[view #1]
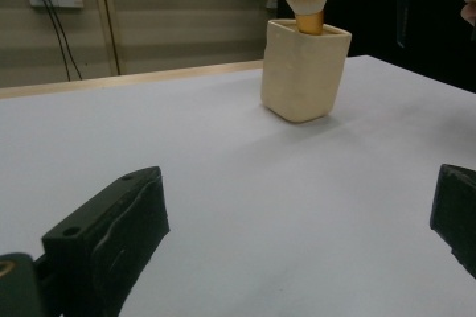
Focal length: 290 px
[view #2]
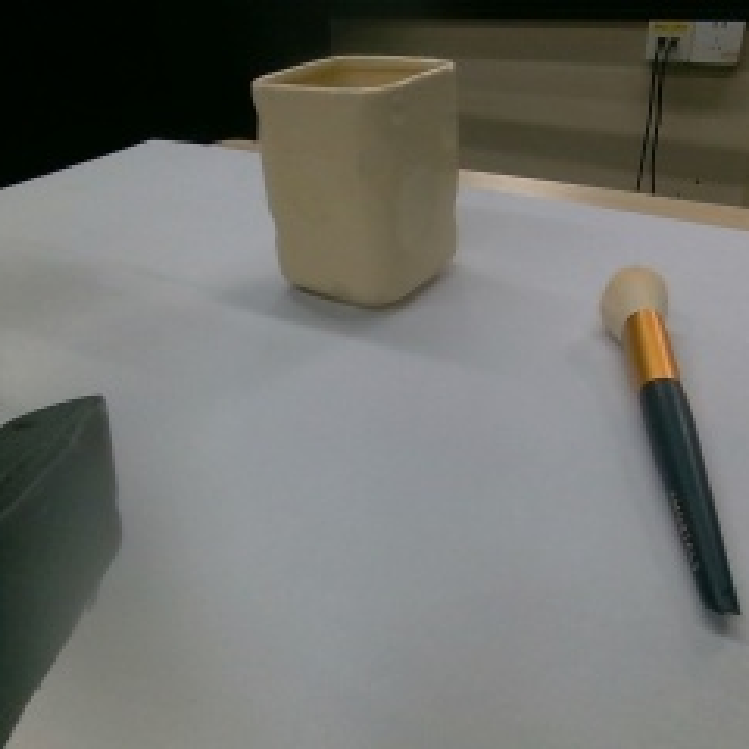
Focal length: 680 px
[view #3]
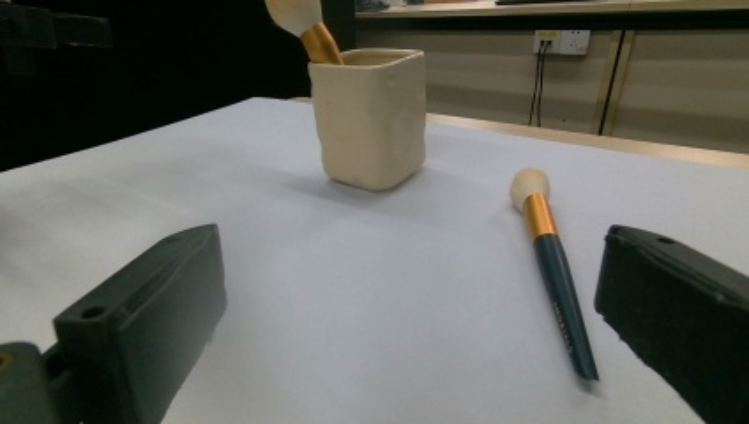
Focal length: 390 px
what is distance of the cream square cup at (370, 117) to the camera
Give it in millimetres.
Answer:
302 mm
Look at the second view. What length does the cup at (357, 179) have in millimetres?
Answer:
137 mm
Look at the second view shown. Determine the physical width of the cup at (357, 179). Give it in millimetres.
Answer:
96 mm
